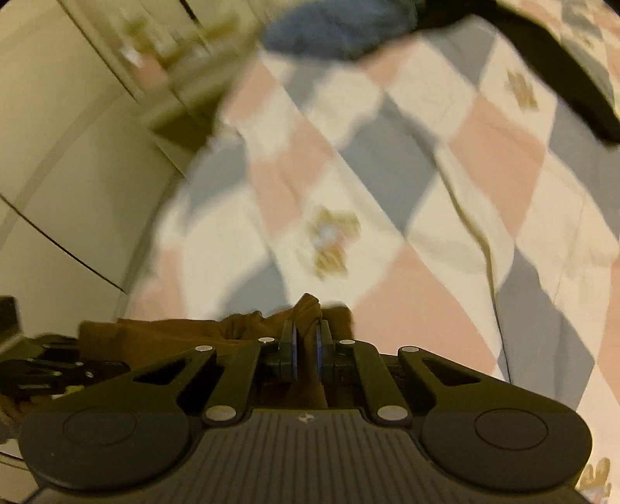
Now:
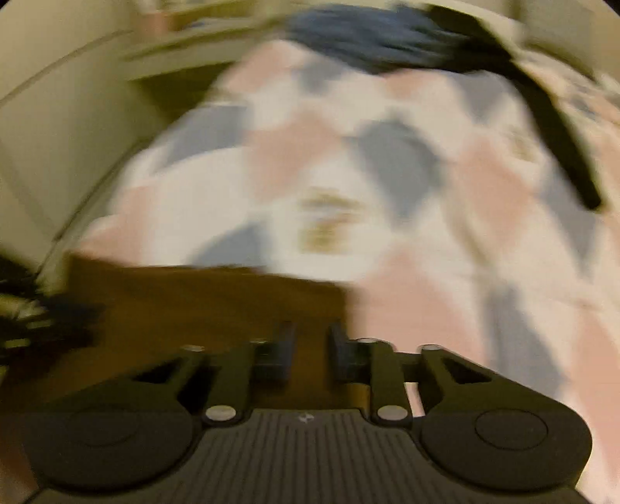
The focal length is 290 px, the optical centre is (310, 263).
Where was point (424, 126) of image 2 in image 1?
[414, 106]
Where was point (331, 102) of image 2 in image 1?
[320, 109]
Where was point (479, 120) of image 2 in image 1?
[469, 80]
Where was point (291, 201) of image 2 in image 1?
[297, 229]
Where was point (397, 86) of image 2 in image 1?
[380, 69]
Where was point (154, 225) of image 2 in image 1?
[190, 278]
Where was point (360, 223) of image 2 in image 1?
[361, 235]
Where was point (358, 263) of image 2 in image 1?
[363, 277]
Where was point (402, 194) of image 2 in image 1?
[400, 193]
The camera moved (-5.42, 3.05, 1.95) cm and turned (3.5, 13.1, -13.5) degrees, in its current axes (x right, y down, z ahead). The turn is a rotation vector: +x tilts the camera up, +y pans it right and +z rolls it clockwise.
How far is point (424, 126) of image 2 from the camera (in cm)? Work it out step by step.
In image 1: (414, 106)
Lens distortion: too large to triangulate
Estimated depth ≈ 33.9 cm
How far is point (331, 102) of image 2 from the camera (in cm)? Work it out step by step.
In image 1: (320, 109)
Lens distortion: too large to triangulate
Estimated depth ≈ 36.9 cm
